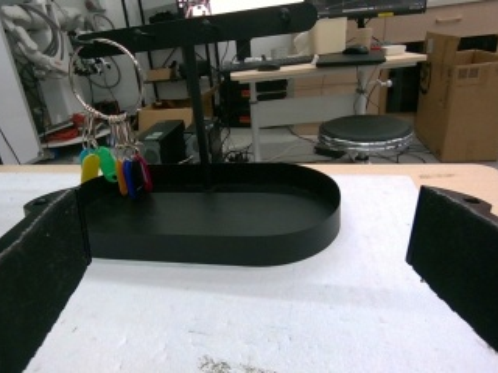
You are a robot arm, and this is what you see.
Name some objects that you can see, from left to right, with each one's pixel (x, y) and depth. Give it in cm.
- colorful plastic key tag: [91, 163], 40.9 cm
- colorful plastic key tag: [108, 162], 40.6 cm
- colorful plastic key tag: [119, 165], 40.6 cm
- colorful plastic key tag: [131, 187], 41.7 cm
- colorful plastic key tag: [147, 179], 42.7 cm
- cardboard box: [154, 75], 321.4 cm
- cardboard box: [164, 109], 279.2 cm
- black jewelry stand: [206, 213], 36.9 cm
- black keyboard: [290, 59], 157.9 cm
- white desk: [312, 109], 184.6 cm
- black round stool: [360, 137], 110.8 cm

